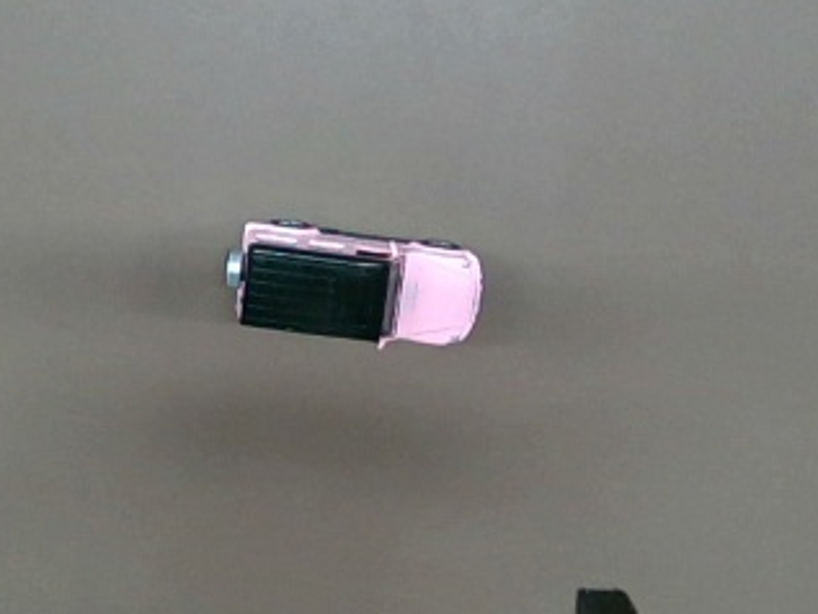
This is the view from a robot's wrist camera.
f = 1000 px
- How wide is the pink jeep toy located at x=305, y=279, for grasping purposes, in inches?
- approx. 2.0 in
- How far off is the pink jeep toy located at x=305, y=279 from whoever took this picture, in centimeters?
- approx. 48.6 cm
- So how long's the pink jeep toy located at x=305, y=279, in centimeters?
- approx. 12.7 cm
